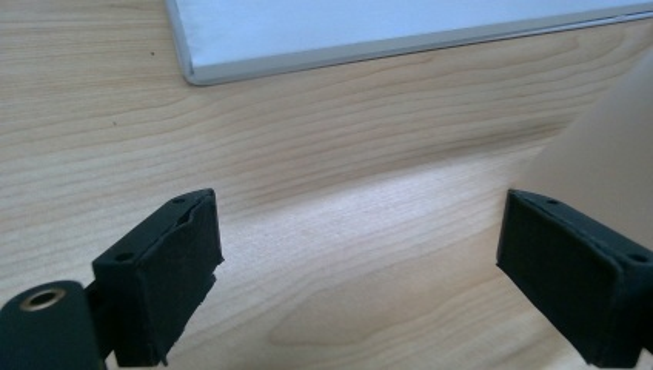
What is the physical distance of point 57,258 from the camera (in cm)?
12.8

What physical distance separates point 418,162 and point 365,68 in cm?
7.5

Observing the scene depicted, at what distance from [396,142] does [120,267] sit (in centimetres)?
14.7

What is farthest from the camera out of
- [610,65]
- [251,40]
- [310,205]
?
[610,65]

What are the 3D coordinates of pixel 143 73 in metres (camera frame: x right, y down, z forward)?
(-0.103, -0.063, 0.186)

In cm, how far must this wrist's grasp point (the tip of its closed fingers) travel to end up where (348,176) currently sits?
5.3

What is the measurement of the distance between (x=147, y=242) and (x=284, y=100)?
0.441 feet

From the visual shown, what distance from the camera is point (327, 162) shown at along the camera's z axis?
16.8cm

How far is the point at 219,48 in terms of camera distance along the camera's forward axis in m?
0.182

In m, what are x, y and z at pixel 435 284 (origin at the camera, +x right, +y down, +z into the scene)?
(0.045, 0.041, 0.140)

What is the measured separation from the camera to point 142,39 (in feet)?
0.660

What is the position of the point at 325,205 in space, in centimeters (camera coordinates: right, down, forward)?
(0.0, 0.9, 15.5)

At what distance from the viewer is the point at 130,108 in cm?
17.2

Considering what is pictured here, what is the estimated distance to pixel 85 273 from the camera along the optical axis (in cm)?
12.6

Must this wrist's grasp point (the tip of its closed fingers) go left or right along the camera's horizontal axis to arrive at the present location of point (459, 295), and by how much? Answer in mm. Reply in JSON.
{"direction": "right", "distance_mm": 46}

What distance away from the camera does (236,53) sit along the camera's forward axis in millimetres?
182

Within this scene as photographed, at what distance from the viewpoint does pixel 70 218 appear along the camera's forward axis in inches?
5.41

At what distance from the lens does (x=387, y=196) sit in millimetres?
161

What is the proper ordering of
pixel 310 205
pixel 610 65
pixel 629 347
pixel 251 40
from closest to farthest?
pixel 629 347 → pixel 310 205 → pixel 251 40 → pixel 610 65

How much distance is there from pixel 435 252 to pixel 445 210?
0.077ft

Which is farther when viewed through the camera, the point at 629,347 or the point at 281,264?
the point at 281,264

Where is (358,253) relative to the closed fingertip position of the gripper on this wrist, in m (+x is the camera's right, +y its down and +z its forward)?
(0.004, 0.022, 0.030)

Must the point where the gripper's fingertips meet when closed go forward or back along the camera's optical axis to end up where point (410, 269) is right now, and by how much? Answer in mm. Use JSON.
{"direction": "forward", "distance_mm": 29}

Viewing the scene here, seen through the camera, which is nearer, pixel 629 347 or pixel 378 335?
pixel 629 347

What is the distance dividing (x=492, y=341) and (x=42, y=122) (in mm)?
224

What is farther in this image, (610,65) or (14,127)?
(610,65)

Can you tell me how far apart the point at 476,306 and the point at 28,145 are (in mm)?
211
